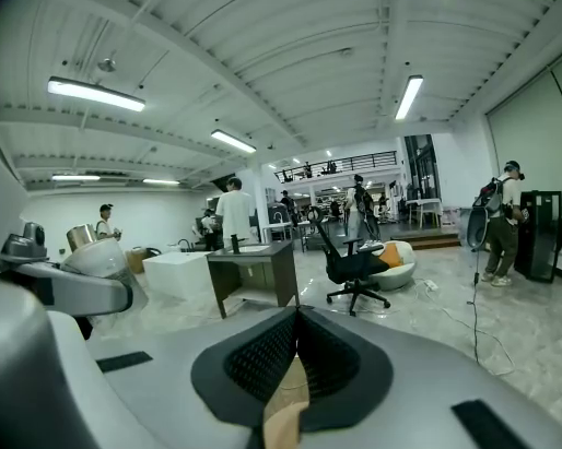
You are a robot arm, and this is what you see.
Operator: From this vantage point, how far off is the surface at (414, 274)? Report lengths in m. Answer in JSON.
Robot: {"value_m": 1.841}
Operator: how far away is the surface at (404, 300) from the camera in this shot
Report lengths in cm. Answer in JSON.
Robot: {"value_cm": 137.4}
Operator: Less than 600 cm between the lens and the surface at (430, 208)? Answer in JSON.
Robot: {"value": true}
